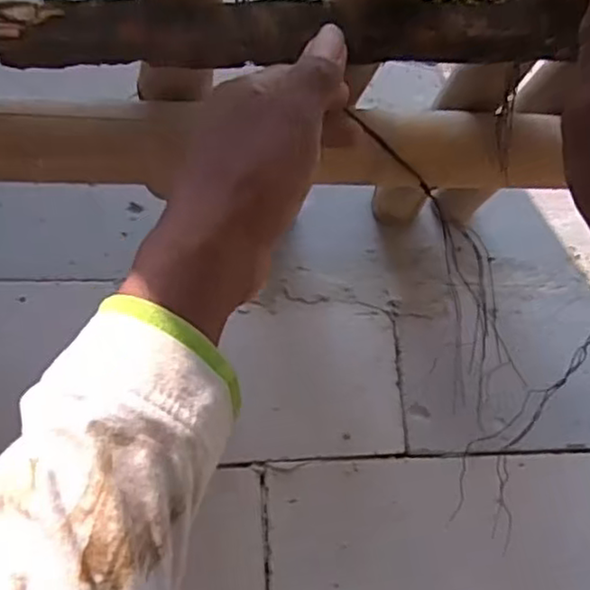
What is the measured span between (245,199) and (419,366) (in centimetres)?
55.1

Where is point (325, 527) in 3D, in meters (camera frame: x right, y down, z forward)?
(0.033, 0.249, 0.703)

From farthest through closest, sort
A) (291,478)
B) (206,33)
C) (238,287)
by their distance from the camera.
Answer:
1. (291,478)
2. (206,33)
3. (238,287)

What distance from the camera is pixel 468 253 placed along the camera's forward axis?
0.839 metres

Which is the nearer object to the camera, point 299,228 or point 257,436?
point 257,436

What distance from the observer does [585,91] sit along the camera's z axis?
0.237 metres

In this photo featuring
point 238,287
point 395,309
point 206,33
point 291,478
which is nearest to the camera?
point 238,287

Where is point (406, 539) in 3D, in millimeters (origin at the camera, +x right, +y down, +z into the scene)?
(122, 266, 710)

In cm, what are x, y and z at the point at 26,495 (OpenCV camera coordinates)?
(-7.9, 6.0, 19.8)

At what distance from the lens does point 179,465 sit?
221 mm

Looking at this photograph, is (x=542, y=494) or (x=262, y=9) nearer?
(x=262, y=9)

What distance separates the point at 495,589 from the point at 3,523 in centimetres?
65.0

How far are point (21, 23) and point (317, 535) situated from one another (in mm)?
540

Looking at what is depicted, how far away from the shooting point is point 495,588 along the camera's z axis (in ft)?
2.324

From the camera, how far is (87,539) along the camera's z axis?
0.642 ft

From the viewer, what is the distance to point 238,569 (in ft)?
2.202

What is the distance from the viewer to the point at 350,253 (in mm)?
792

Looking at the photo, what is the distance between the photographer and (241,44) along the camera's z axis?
1.352 feet

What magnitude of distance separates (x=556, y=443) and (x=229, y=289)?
65.6cm

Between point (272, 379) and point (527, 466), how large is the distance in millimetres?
312

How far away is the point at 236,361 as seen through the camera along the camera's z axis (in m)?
0.717

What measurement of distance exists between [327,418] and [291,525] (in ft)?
0.395

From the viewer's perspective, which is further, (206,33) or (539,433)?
(539,433)
